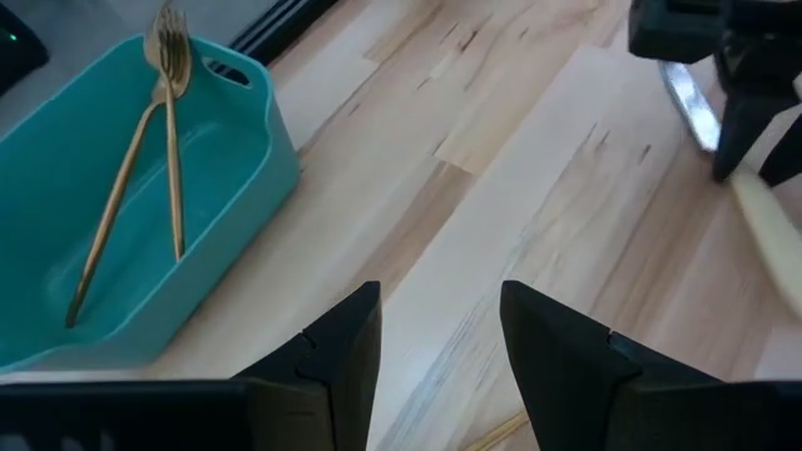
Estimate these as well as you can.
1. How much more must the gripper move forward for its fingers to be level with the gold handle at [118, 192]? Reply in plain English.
In the gripper's forward direction, the gap from the tips to the gold handle at [118, 192] measures 155 mm.
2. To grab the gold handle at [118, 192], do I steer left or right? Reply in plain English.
Relative to the gripper, the gold handle at [118, 192] is on the left.
